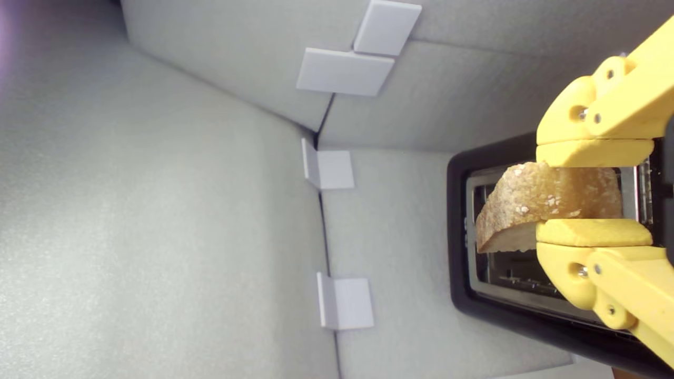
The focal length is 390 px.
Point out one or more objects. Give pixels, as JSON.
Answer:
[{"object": "bread", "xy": [543, 202]}]

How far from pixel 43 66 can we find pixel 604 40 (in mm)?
688

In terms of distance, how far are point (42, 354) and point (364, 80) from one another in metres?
0.486

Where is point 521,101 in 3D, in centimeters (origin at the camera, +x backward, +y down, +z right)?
(-65.2, -15.3, 32.3)

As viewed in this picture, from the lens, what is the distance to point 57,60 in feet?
1.299

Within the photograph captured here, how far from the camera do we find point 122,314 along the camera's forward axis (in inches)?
13.24

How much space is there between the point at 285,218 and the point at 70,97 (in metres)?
0.286

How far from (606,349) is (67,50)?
0.626m

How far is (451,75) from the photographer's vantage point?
583mm

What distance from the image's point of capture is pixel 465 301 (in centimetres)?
57.1

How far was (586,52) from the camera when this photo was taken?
1.839 ft

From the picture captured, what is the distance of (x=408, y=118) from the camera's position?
67.1cm

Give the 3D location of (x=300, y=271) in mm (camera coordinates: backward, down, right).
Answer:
(-540, 107, -35)

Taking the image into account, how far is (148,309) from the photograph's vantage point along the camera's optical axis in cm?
35.6

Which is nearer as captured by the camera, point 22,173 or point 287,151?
point 22,173

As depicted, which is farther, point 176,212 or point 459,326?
point 459,326

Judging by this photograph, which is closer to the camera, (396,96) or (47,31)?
(47,31)

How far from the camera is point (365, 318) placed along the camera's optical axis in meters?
0.598
